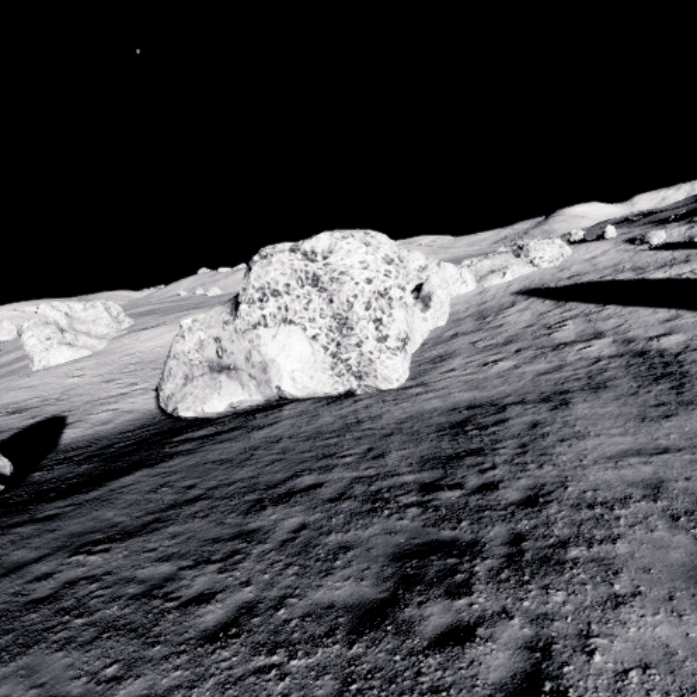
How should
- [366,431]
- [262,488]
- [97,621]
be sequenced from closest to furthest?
1. [97,621]
2. [262,488]
3. [366,431]

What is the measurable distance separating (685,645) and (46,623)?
9081mm

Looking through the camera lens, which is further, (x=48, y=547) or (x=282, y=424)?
(x=282, y=424)

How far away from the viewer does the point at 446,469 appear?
35.8ft

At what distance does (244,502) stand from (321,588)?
4.38m

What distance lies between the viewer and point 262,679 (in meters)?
5.73

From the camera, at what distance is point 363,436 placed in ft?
47.4

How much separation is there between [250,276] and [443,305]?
15.8m

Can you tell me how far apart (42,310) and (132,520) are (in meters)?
58.7

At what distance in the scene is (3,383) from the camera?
48.8m

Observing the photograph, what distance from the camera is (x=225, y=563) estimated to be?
8518 mm

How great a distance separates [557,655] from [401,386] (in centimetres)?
1475

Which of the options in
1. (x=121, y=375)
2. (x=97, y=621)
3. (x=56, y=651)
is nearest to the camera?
(x=56, y=651)

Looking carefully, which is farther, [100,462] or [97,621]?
[100,462]

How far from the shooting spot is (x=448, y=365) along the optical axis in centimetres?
2179

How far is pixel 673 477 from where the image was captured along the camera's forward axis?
29.0ft

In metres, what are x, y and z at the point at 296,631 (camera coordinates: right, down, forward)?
(-0.73, 3.88, 6.45)

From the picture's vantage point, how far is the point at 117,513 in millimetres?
11966

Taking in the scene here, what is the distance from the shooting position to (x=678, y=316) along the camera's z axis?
21130 millimetres

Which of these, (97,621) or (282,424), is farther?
(282,424)

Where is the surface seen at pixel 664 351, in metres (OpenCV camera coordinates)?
(11.74, 0.06, 17.10)

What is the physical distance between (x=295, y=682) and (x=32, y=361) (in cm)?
6114

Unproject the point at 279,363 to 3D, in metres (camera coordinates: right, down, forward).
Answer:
(-2.85, 0.60, 18.41)
